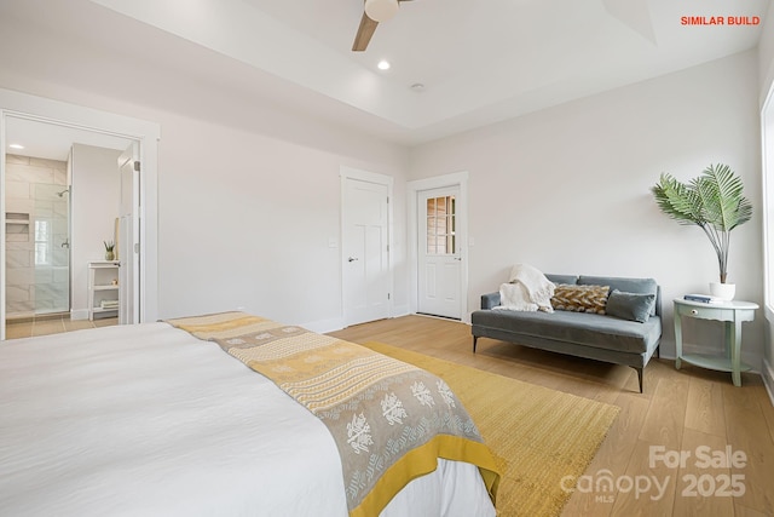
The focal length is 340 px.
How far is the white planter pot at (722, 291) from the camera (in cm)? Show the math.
Edges: (710, 291), (735, 291)
Physical span ≈ 20.6 cm
Apparent span = 735 - 710 = 25 px
Depth = focal length × physical span / apparent span = 340 × 20.6 / 25 = 280.2 cm
